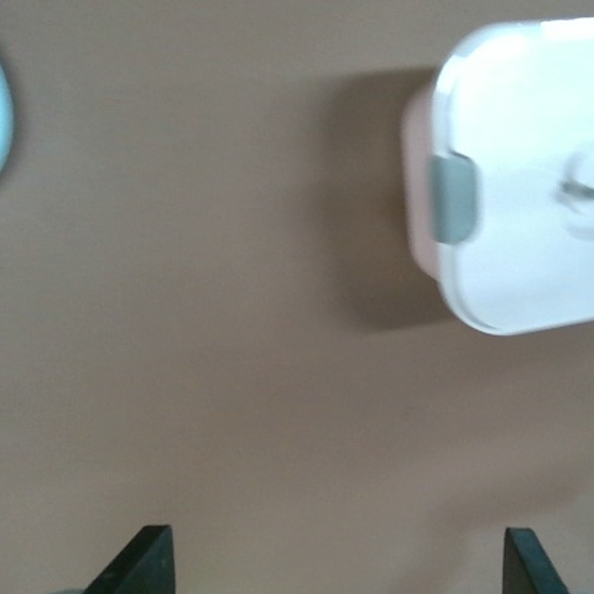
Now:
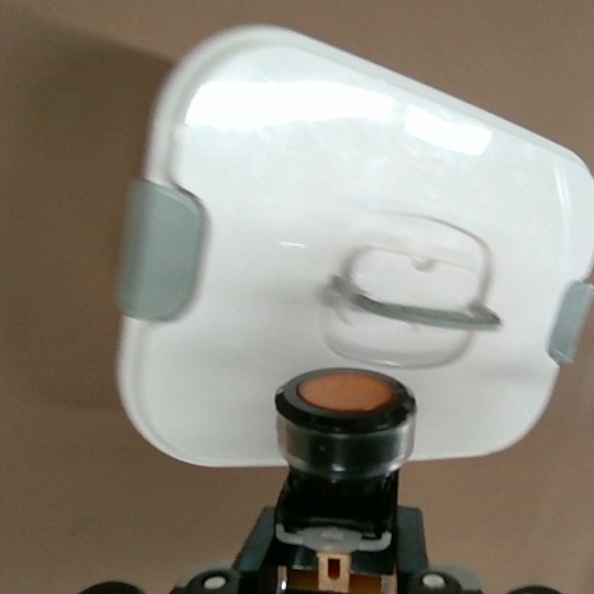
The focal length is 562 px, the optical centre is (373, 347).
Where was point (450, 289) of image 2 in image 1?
out of view
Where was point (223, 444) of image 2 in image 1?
[513, 317]
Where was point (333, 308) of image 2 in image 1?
[566, 205]
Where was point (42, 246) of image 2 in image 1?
[349, 225]
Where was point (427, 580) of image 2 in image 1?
on the gripper
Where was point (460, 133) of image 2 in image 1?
out of view
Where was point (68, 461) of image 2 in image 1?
[392, 369]
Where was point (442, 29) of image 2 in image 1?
out of view
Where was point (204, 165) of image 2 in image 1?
[468, 134]
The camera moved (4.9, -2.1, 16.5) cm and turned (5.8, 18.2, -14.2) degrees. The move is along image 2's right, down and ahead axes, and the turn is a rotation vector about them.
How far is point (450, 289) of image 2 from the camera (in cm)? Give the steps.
Match in image 1: out of view, so can't triangulate
Depth ≈ 37.1 cm
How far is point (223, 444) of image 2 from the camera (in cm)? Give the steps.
Match in image 1: (513, 317)
Lens distortion: small
Without the rotation = (513, 317) rotated by (-5.8, -18.2, 14.2) degrees = (329, 386)
Shift in x = 329 - 223 = 106 px
Pixels from centre = 329 - 373 = -44 px
Depth = (focal length · move right - pixels from centre · move ahead) / shift = (562 · 4.9 - (-44) · 16.5) / 106 = (2753.8 - (-726)) / 106 = 3479.8 / 106 = 32.8 cm
